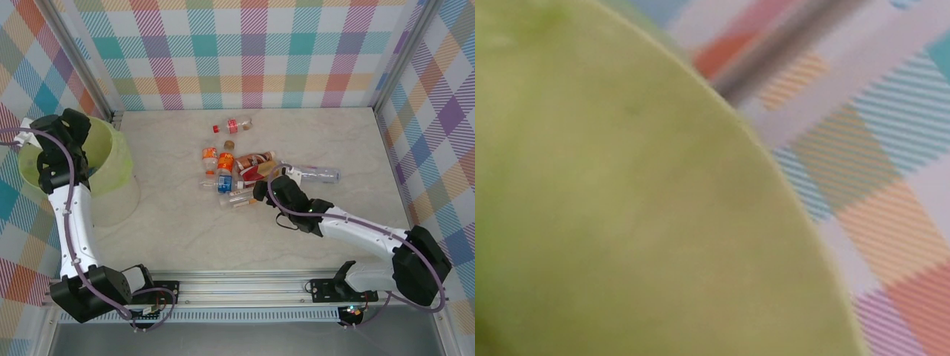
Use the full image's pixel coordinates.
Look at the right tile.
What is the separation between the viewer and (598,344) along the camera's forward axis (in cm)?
28.4

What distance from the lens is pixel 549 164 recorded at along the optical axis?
241 mm

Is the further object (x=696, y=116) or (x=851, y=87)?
(x=851, y=87)

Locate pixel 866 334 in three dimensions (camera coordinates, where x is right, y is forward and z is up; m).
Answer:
(0.163, 0.617, -0.165)

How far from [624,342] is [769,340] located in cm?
8.5

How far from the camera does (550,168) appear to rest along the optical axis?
0.24 meters

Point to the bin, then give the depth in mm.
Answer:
(614, 208), 249 mm

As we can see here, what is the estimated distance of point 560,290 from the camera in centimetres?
28.9

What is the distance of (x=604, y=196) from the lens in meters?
0.25

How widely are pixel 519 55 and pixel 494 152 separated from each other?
61 mm

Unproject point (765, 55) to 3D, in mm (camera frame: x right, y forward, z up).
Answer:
(53, 554, 122)

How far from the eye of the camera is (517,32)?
184 mm

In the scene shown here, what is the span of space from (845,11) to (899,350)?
1.147 ft

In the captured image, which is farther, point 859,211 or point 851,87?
point 859,211

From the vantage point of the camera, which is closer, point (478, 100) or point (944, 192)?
point (478, 100)

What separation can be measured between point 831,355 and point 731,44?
34.7 centimetres

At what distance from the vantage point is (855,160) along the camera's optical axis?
1.838ft

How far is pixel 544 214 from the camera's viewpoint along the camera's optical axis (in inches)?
10.45
